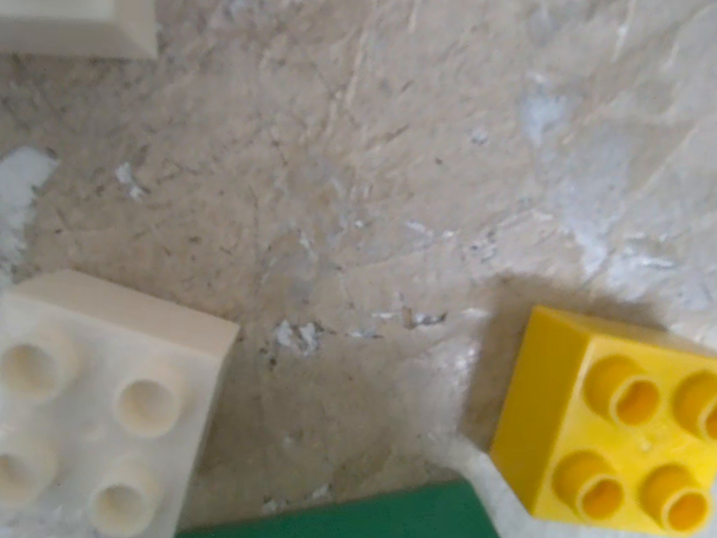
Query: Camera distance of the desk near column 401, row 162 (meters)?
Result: Its depth is about 0.087 m.
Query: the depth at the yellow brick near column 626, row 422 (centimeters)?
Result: I'd say 7.5 cm.
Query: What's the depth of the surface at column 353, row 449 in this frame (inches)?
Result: Roughly 3.7 in.
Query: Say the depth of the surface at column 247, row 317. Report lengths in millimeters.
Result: Roughly 87 mm from the viewpoint.
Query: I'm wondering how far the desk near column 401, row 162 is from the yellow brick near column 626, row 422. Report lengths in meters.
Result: About 0.055 m apart.
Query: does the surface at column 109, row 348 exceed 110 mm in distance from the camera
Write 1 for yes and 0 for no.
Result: 0
